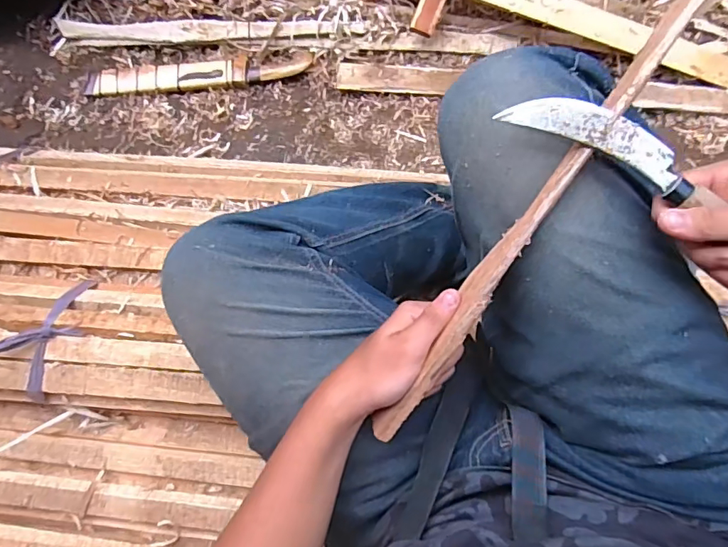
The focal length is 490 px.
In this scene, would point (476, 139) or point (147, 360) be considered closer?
point (476, 139)

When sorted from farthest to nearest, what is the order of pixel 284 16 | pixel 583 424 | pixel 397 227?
pixel 284 16 > pixel 397 227 > pixel 583 424

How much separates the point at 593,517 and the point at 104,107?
1.08 metres

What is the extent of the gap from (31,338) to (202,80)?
637mm

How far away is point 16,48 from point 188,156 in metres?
0.48

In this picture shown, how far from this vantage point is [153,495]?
62.0 cm

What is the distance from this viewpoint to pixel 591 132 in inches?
11.96

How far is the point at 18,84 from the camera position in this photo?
100.3 cm

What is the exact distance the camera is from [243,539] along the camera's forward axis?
0.35 m

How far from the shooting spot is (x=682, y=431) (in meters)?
0.33

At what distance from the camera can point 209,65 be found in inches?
38.94

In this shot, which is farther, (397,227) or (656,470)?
(397,227)

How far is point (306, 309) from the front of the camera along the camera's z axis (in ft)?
1.40

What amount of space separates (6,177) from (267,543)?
726 mm

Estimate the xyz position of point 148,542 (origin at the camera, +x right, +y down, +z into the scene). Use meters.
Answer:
(-0.260, 0.322, 0.626)

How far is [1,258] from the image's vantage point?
69.5 centimetres

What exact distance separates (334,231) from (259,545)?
0.27 metres

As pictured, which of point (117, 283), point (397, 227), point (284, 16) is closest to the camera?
point (397, 227)

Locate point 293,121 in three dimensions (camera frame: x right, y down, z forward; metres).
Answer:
(-0.142, -0.311, 0.986)

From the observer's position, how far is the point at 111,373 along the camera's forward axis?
1.862 feet

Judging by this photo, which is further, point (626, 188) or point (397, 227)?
point (397, 227)

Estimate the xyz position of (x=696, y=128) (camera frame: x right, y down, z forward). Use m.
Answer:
(0.657, -0.288, 0.957)

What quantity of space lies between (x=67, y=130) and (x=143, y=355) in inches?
26.69
